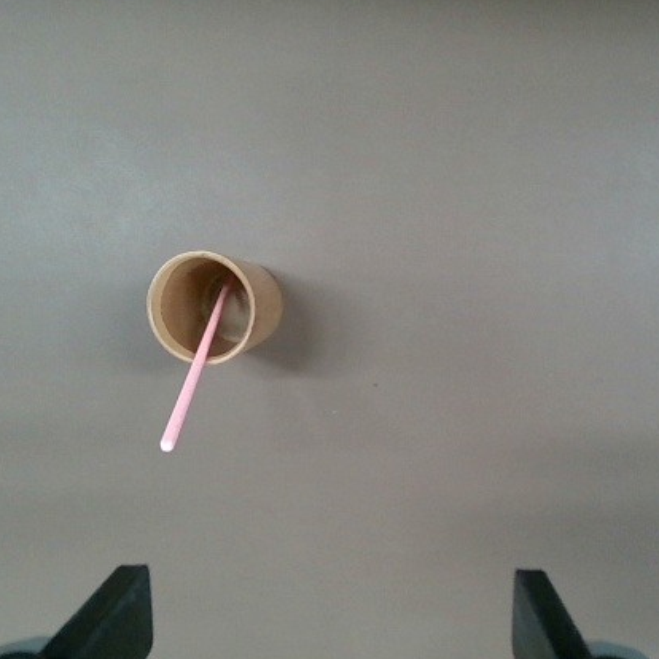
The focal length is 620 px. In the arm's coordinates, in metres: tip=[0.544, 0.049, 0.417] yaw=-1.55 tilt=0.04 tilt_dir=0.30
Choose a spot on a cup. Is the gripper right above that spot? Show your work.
Cup: pixel (263, 306)
Spot straight below the gripper: (368, 385)
Offset right in the image ≈ -0.080 m
Offset up in the image ≈ 0.076 m
Image right, in the arm's axes = (cos(yaw), sin(yaw)) = (cos(-1.55), sin(-1.55)) = (0.021, -1.000)
Image up, in the arm's axes = (-sin(yaw), cos(yaw)) = (1.000, 0.021)
Move = offset right × image right + offset up × image up = -0.080 × (0.021, -1.000) + 0.076 × (1.000, 0.021) = (0.074, 0.082) m
Goal = tip + move = (0.544, 0.049) + (0.074, 0.082) = (0.618, 0.131) m
Length of the move = √(0.074² + 0.082²) = 0.110 m
Lined up (within 0.02 m)? 0.110 ≥ 0.02, so no
